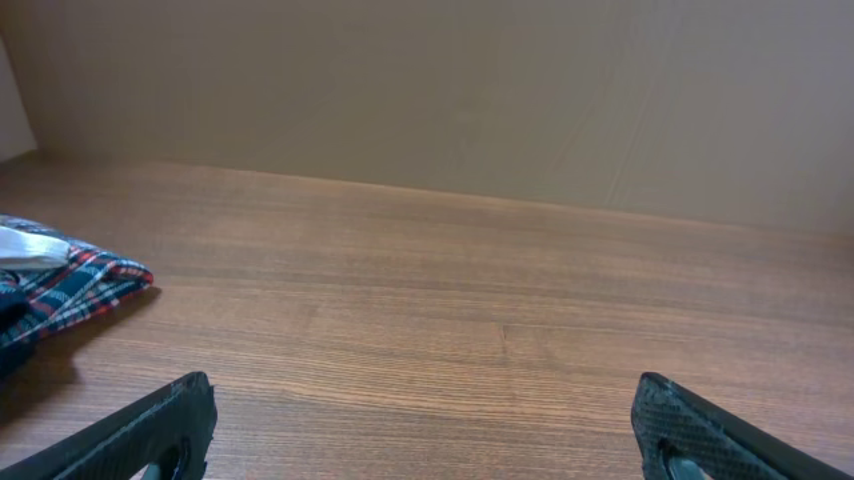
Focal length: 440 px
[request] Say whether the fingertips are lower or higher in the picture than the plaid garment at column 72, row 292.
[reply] lower
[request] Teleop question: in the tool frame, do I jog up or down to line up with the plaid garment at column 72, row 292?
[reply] down
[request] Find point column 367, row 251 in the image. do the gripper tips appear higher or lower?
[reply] lower
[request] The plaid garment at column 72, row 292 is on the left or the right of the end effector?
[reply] left
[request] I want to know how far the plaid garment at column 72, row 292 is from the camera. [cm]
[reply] 31.6 cm
